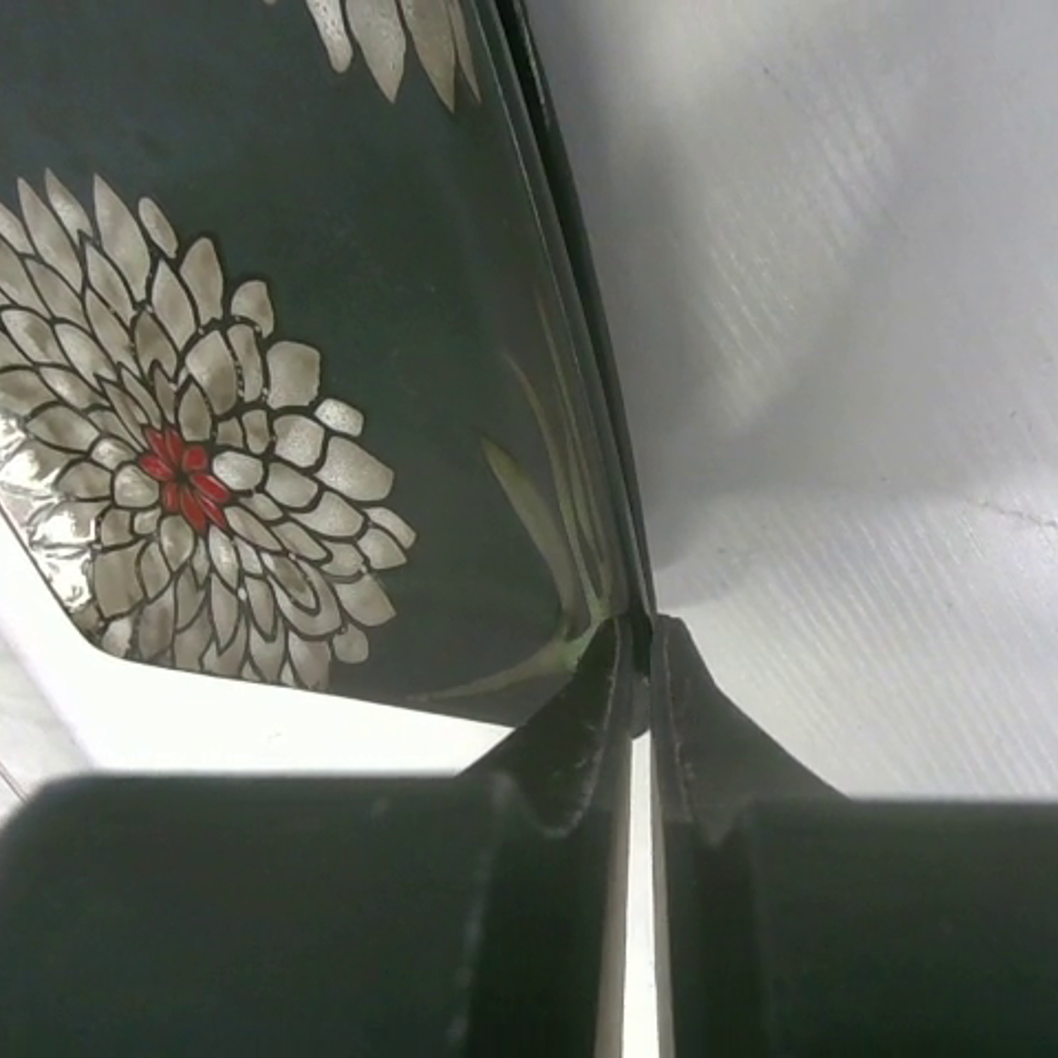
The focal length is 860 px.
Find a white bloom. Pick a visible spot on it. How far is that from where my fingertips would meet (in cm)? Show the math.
Where the fingertips would meet: at (638, 642), depth ~ 14.9 cm
White bloom: at (190, 474), depth ~ 22.2 cm
Forward = object depth - fingertip depth = 22.2 - 14.9 = 7.3 cm
Right of the fingertips ~ -11.7 cm
Down from the fingertips ~ -3.5 cm
Total distance = sqrt(forward**2 + right**2 + down**2) = sqrt(7.3**2 + (-11.7)**2 + (-3.5)**2) = 14.2 cm
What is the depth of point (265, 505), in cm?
21.6
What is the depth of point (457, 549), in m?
0.195
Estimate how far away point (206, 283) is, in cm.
18.7
